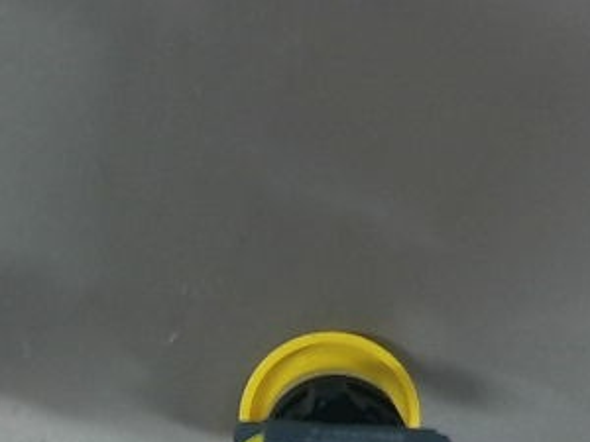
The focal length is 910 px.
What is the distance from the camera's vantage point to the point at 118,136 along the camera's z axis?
195mm

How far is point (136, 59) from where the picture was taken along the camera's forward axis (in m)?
0.192

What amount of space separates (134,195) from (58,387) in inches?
1.86

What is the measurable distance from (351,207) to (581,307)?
5.6 cm

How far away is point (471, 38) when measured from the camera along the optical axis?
0.196 meters

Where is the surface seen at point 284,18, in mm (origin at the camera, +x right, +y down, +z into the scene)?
(-2, -43, 193)

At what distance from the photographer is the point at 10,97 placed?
0.192 m

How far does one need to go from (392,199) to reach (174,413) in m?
0.069

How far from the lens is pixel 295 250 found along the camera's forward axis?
0.201 metres

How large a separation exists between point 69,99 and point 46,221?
0.089 feet

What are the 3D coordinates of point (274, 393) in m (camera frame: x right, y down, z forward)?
(-0.005, 0.038, 0.200)

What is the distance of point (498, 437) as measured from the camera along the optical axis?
211mm

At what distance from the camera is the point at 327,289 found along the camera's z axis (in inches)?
8.01

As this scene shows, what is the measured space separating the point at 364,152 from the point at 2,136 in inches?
3.09

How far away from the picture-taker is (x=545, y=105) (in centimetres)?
19.9

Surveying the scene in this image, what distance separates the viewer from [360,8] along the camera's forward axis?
0.193 metres

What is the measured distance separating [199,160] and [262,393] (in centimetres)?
5.3

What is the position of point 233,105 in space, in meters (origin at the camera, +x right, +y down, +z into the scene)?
(-0.013, -0.025, 0.195)
